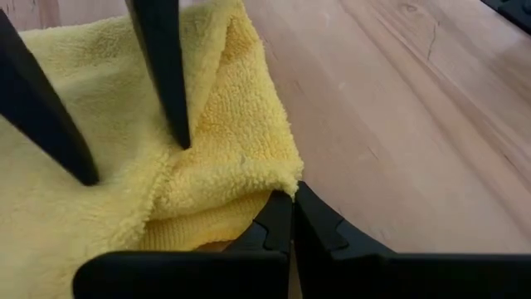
How far is it from the fingertips to the yellow cloth at pixel (x=176, y=199)?
(a) 1.8 inches
(b) 1.1 inches
-> (a) 1.8 inches
